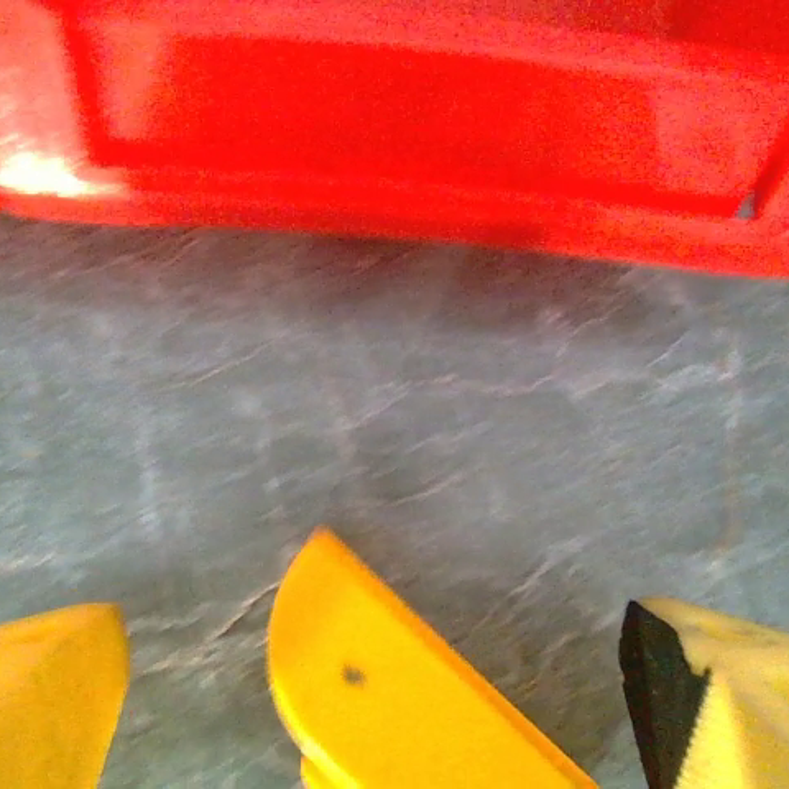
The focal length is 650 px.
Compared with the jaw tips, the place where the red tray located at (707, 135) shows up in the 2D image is higher.
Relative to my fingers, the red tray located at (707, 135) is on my right.
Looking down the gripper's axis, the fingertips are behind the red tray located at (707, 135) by 0.8 in.
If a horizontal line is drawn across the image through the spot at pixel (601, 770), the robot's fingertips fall above it.
